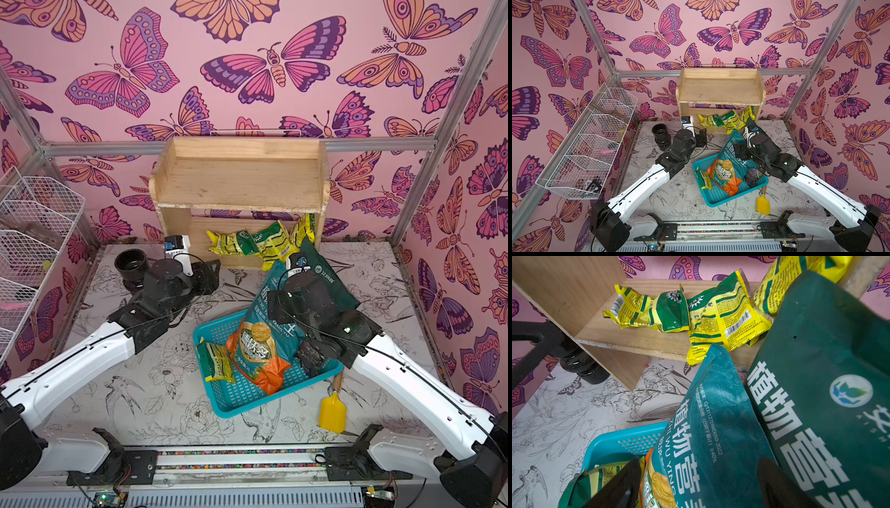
Measured along the approach axis, the fingertips are short of the teal soil bag at (709, 424) by 6.1 cm.
Laterally, the teal soil bag at (709, 424) lies away from the gripper tips by 0.9 cm right.
